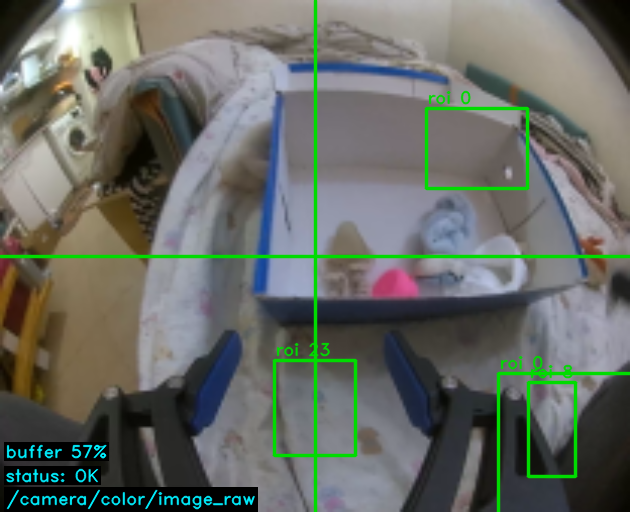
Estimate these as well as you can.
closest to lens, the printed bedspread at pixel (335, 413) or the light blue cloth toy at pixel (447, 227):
the printed bedspread
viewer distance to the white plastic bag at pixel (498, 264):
24 cm
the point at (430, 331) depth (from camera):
23 cm
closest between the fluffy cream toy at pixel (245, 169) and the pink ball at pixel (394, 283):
the pink ball
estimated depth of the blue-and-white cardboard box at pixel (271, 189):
17 cm
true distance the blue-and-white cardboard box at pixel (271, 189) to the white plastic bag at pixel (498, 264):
27 cm
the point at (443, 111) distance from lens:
22 cm
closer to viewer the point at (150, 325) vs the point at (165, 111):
the point at (150, 325)
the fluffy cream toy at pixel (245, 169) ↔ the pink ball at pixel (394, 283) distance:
25 cm
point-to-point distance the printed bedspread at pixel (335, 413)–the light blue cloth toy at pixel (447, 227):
22 cm
